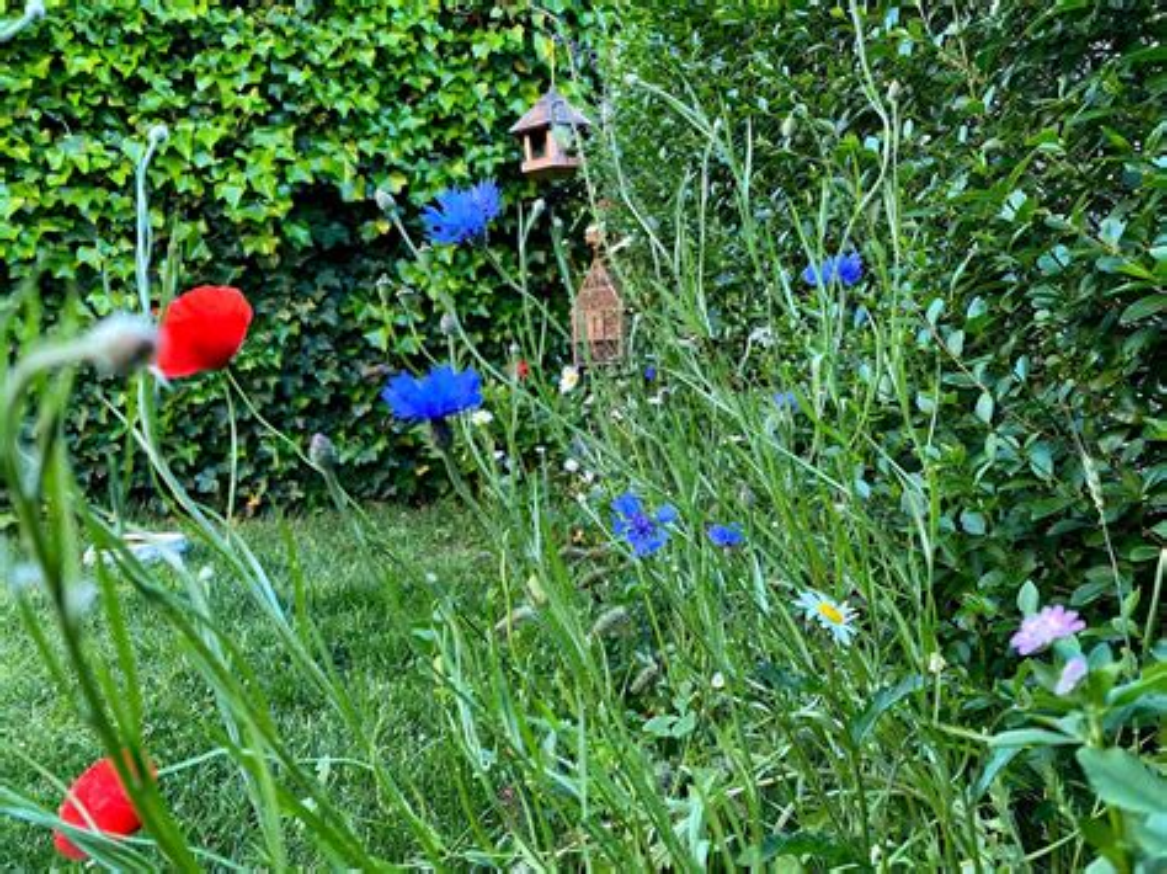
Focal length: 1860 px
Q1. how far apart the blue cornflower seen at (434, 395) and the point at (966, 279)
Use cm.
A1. 40.3

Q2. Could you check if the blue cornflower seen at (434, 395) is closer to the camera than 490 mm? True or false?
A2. false

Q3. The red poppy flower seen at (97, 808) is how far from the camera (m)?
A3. 0.868

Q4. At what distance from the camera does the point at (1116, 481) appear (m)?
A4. 1.122

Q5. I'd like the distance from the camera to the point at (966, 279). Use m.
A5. 1.209

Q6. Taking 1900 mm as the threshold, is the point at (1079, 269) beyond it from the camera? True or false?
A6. false

